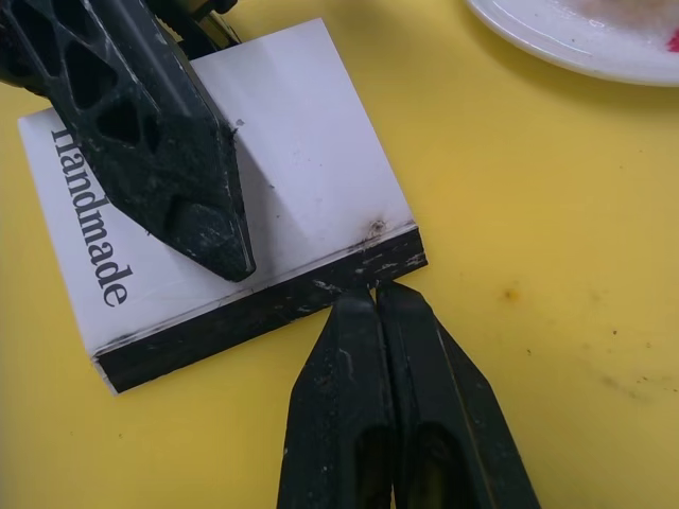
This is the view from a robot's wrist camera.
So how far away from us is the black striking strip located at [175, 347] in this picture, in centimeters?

Seen from the camera, the black striking strip located at [175, 347] lies at a depth of 9.7 cm.

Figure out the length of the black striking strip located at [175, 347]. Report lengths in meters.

The overall length of the black striking strip located at [175, 347] works out to 0.081 m.

